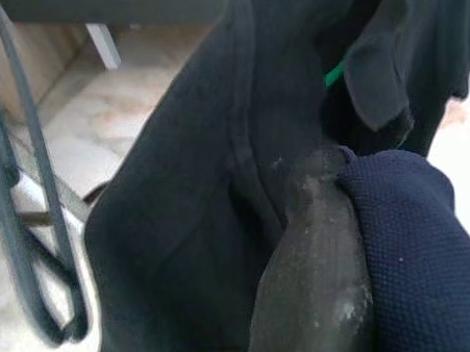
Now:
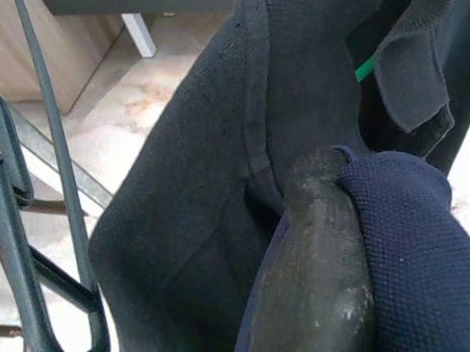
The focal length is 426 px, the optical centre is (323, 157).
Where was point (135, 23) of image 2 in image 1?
[101, 34]
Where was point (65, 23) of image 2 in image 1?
[25, 32]
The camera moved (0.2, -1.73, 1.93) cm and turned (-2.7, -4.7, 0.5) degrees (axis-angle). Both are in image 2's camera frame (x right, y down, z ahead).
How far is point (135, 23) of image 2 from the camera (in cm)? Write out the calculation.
Same point in image 1: (101, 34)
Lens distortion: small
Without the rotation = (101, 34) rotated by (2.7, 4.7, -0.5) degrees = (140, 19)
Disparity in x = 140 − 135 = 5 px, too small to triangulate
Estimated depth ≈ 122.7 cm
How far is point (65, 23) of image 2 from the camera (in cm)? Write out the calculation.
Same point in image 1: (25, 32)
Lens distortion: small
Without the rotation = (25, 32) rotated by (2.7, 4.7, -0.5) degrees = (69, 19)
Disparity in x = 69 − 65 = 4 px, too small to triangulate
Estimated depth ≈ 114.0 cm
